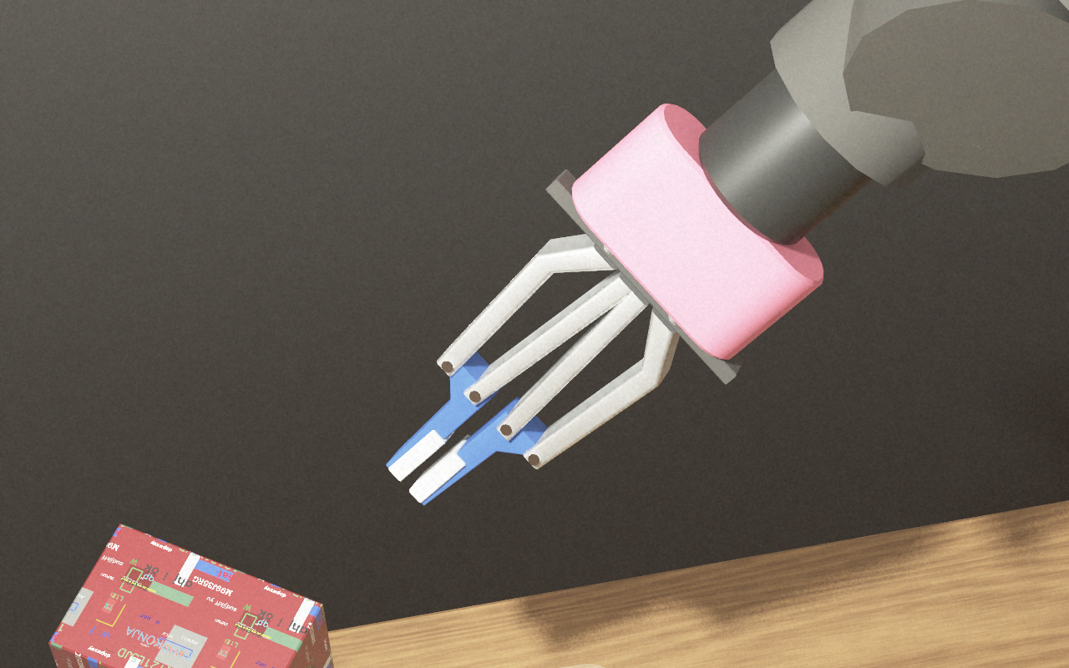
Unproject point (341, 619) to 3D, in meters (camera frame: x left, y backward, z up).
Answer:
(0.132, -1.859, -0.196)

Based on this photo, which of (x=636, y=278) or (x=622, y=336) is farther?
(x=622, y=336)

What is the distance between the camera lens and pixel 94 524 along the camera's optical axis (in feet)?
5.55

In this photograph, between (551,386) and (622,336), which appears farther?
(622,336)

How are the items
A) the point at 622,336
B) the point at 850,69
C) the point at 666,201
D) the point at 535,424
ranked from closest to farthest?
the point at 850,69 → the point at 666,201 → the point at 535,424 → the point at 622,336

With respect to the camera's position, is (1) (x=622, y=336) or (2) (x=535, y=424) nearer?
(2) (x=535, y=424)

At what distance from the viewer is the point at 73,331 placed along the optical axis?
1.51m

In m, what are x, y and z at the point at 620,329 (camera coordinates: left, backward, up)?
(-0.031, -0.969, 0.002)

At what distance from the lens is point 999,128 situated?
2.906 ft

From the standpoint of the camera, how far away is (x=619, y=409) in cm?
98.1

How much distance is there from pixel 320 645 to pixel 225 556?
26.47 inches

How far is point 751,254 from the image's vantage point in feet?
3.08

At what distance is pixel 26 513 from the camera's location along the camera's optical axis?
1.67 metres

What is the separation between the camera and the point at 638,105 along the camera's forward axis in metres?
1.44

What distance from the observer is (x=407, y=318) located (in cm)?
156.6

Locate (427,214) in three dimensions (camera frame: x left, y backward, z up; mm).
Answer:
(59, -1484, 66)

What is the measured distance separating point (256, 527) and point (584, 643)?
1.734ft

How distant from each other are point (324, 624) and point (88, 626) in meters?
0.09

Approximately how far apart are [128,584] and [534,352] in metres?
0.21

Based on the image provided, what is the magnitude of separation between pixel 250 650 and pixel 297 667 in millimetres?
21

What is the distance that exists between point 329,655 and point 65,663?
10.8cm

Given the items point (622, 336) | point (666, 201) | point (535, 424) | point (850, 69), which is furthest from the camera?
point (622, 336)

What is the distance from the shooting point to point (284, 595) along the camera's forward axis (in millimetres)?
1078
